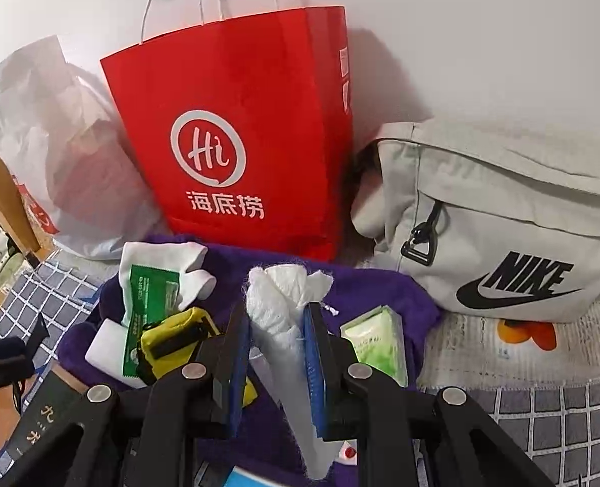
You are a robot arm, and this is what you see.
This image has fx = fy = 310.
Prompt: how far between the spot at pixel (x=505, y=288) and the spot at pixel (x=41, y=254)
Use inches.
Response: 43.3 inches

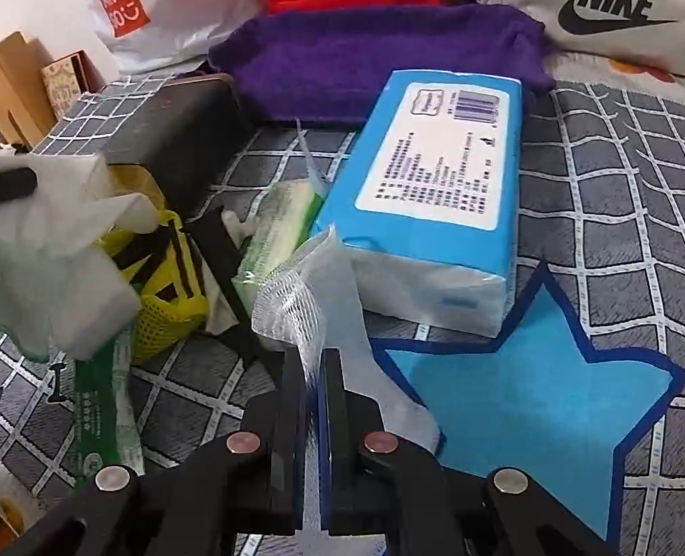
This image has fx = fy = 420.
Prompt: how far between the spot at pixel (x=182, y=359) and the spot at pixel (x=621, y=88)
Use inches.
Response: 17.3 inches

